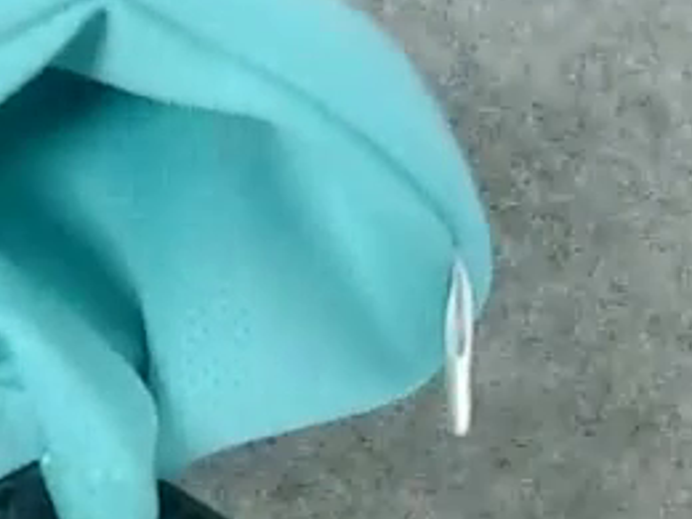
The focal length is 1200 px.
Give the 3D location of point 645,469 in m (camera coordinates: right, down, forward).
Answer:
(0.070, 0.050, 0.297)

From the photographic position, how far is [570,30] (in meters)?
0.29

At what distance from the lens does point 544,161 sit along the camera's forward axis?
286mm

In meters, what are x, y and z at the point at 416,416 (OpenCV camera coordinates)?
(0.016, 0.036, 0.274)

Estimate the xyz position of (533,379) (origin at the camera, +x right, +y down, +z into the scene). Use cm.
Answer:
(4.3, 2.8, 28.6)

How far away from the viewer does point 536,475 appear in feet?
0.94

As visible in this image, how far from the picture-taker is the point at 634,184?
29.5 cm

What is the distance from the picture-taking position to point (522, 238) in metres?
0.28

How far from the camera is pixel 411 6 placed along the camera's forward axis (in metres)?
0.27

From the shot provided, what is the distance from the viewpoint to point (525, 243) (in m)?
0.28

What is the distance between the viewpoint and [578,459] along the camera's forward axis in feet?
0.95

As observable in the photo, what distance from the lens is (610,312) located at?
0.961 feet
